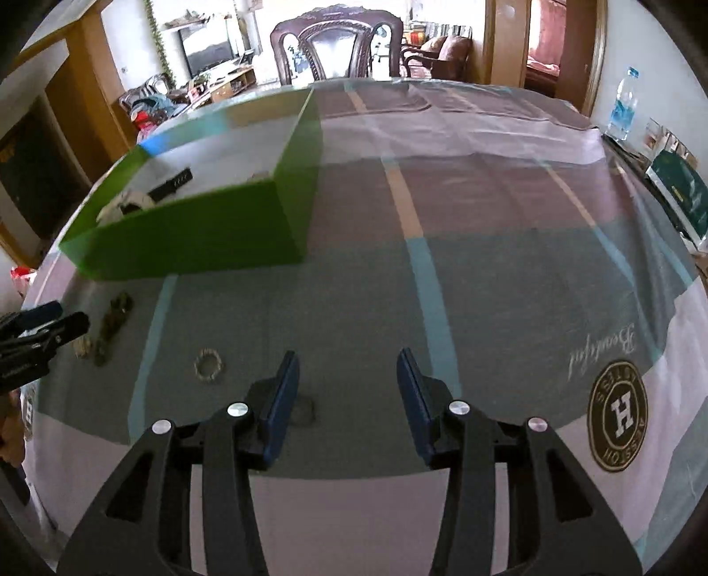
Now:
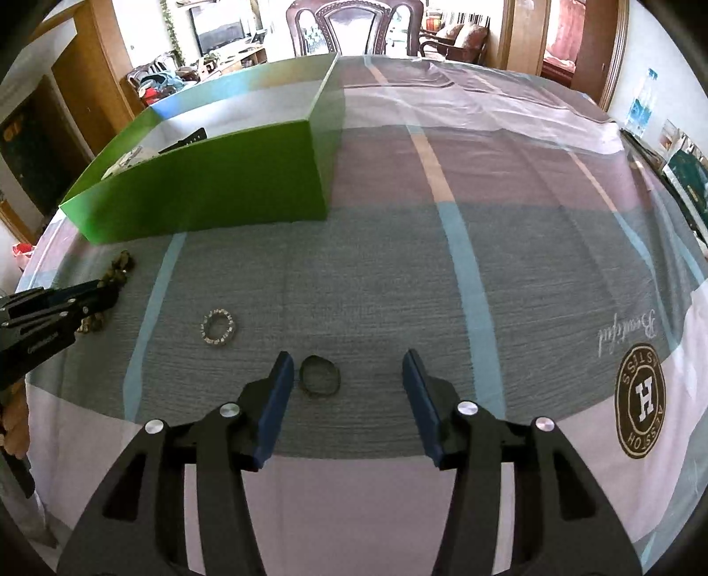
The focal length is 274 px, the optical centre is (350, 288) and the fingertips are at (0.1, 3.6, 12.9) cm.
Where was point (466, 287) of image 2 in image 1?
[431, 321]
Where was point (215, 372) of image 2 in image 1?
[208, 406]
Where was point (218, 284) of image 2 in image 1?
[207, 325]
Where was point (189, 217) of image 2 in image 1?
[178, 261]
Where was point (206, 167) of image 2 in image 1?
[188, 221]
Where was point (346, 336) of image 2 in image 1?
[322, 372]
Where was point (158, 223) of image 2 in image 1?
[151, 266]
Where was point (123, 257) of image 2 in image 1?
[122, 298]
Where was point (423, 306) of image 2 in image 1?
[390, 342]
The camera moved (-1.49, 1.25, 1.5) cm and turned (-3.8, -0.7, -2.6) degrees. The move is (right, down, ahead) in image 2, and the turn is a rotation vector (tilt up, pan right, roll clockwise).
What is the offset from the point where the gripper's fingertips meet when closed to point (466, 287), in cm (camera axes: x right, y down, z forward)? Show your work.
Match in image 1: (431, 321)
Lens distortion: too large to triangulate
Estimated depth ≈ 14.6 cm
Right of the camera ≈ 6.7 cm
Down from the camera ≈ -0.1 cm
From the fingertips = (right, down, depth) − fingertips = (6.7, -0.1, 14.6) − (0.1, 3.6, 12.9) = (6.6, -3.7, 1.7) cm
Between the fingers? no
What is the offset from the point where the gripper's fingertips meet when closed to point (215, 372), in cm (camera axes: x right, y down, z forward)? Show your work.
Match in image 1: (208, 406)
Lens distortion: too large to triangulate
Estimated depth ≈ 13.1 cm
Right of the camera ≈ -7.3 cm
Down from the camera ≈ 4.5 cm
From the fingertips = (right, down, depth) − fingertips = (-7.3, 4.5, 13.1) − (0.1, 3.6, 12.9) = (-7.4, 0.9, 0.2) cm
Between the fingers? no
